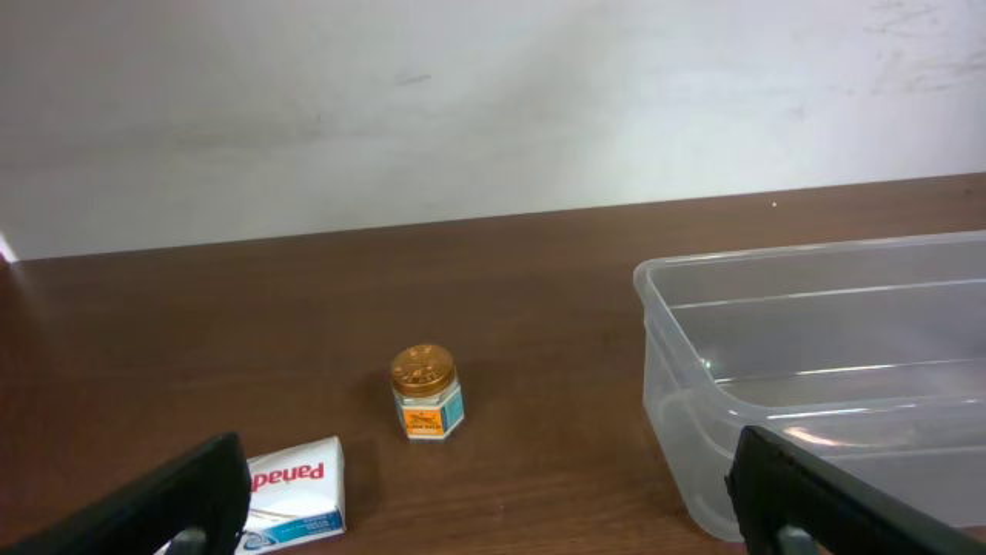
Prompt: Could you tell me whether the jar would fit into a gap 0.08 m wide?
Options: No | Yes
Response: Yes

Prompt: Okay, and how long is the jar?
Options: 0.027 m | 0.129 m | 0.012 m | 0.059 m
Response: 0.059 m

